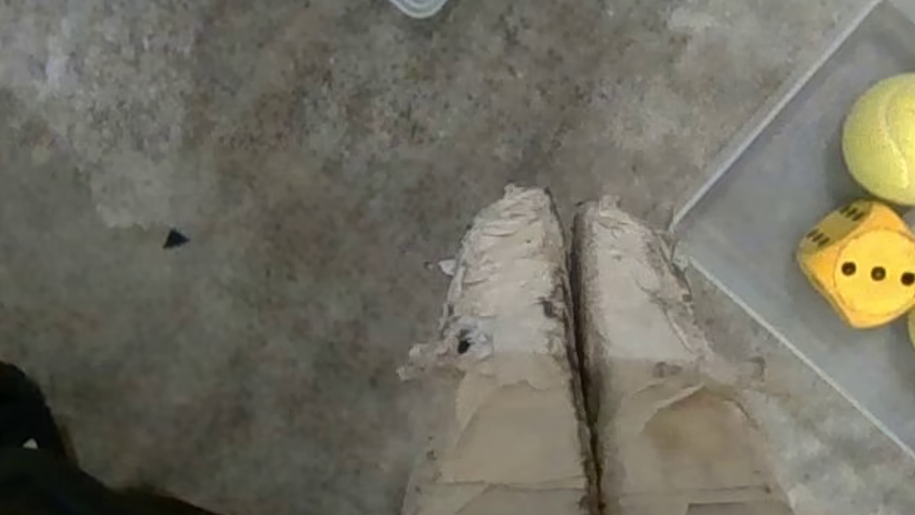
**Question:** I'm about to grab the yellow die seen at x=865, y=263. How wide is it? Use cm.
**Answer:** Approximately 6.1 cm.

